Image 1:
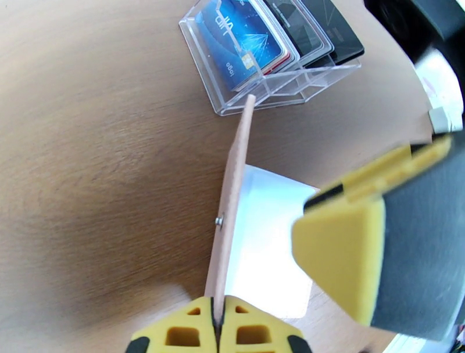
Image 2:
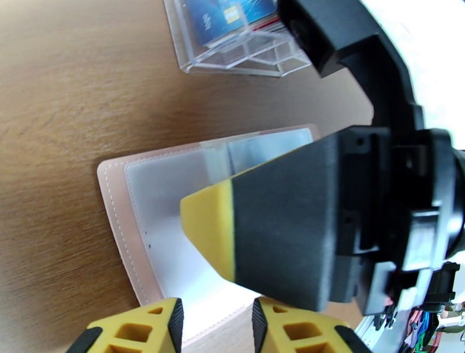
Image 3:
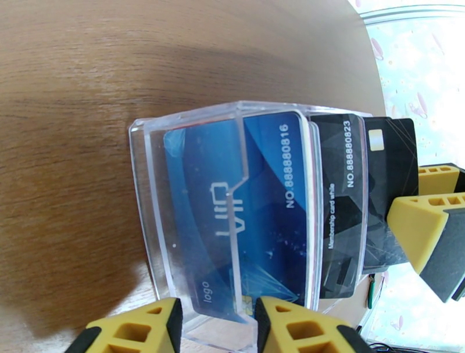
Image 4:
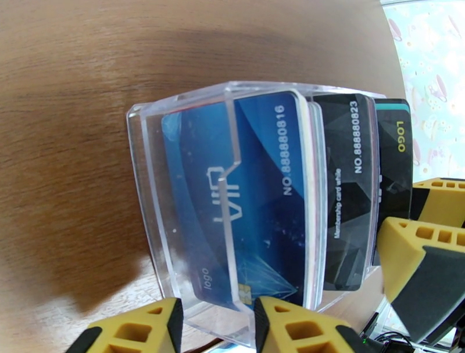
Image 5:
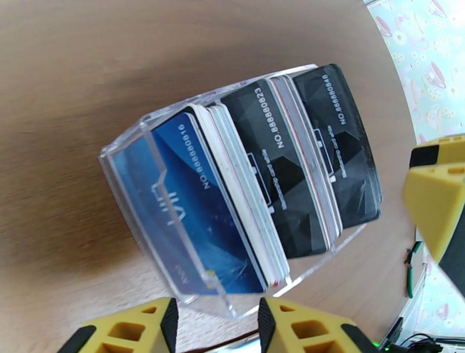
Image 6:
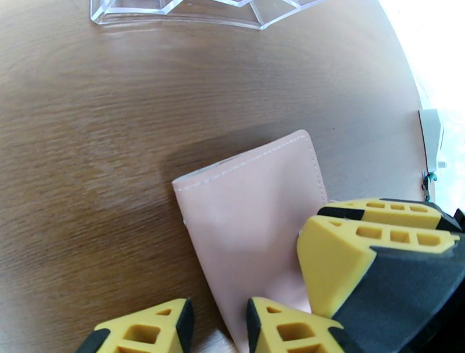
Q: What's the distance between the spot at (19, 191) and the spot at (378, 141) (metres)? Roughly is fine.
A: 0.25 m or so.
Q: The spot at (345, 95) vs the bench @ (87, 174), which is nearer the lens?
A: Going with the bench @ (87, 174).
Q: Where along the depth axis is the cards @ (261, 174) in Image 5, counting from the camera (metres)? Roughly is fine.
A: That's 0.10 m.
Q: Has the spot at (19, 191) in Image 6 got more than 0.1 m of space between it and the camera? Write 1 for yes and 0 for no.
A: 0
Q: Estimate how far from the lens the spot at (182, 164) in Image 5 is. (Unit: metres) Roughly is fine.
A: 0.09 m, roughly.
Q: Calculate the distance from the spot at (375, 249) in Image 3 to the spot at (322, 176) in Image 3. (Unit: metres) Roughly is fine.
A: I'd say 0.07 m.
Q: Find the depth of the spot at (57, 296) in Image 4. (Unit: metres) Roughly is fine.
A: Around 0.08 m.
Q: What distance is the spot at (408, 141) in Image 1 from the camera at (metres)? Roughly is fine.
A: Depth: 0.27 m.
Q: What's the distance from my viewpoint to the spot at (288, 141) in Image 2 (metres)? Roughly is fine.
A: Depth: 0.17 m.
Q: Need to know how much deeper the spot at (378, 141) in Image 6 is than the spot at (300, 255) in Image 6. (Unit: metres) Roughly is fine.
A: 0.09 m.
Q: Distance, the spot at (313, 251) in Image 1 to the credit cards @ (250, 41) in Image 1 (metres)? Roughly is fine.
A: It's about 0.14 m.
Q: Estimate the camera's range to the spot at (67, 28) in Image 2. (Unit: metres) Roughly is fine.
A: Looks like 0.09 m.
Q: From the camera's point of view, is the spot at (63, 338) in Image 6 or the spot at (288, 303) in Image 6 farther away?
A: The spot at (288, 303) in Image 6 lies farther out.
